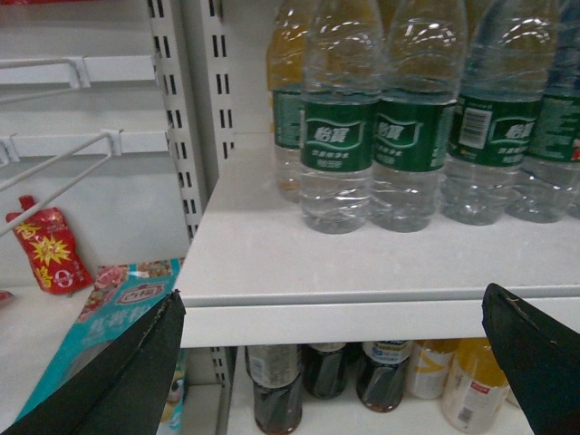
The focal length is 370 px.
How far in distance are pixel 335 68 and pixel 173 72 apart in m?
0.332

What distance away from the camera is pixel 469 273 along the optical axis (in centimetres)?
28.4

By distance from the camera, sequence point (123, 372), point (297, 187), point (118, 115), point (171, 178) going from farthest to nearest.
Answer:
1. point (171, 178)
2. point (118, 115)
3. point (297, 187)
4. point (123, 372)

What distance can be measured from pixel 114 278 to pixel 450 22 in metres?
0.608

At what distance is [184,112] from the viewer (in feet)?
1.764

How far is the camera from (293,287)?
0.271 m

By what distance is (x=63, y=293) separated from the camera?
0.620 metres

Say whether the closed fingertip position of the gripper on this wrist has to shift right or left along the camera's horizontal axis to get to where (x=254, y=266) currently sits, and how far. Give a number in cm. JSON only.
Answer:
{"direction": "left", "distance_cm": 4.4}

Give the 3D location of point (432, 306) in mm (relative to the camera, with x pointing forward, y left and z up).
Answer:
(262, -97, -57)

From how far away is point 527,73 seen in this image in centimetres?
27.8

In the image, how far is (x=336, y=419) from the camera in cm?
48.4

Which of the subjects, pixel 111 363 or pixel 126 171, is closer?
pixel 111 363

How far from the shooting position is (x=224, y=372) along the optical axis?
2.440 feet

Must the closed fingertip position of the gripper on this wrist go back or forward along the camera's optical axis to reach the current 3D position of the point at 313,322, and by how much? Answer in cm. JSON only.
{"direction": "forward", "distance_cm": 16.2}

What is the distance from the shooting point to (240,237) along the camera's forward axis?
1.101 ft

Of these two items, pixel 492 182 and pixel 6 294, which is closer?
pixel 492 182

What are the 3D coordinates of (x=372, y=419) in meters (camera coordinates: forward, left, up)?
(0.483, -0.099, -0.254)

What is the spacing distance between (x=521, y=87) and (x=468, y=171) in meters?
0.077

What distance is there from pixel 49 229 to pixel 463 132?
612mm

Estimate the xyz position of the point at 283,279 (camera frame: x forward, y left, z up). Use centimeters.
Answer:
(28.0, 1.1, -4.0)

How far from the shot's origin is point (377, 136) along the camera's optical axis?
310 millimetres

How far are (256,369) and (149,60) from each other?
1.330 ft

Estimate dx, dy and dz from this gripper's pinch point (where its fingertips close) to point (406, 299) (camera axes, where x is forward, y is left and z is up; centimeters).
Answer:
(16.8, -7.1, -3.0)

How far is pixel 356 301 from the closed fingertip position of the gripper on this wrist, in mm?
173

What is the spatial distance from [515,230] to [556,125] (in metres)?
0.096

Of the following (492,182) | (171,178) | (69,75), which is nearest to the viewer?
(492,182)

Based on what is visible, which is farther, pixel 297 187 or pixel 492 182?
pixel 297 187
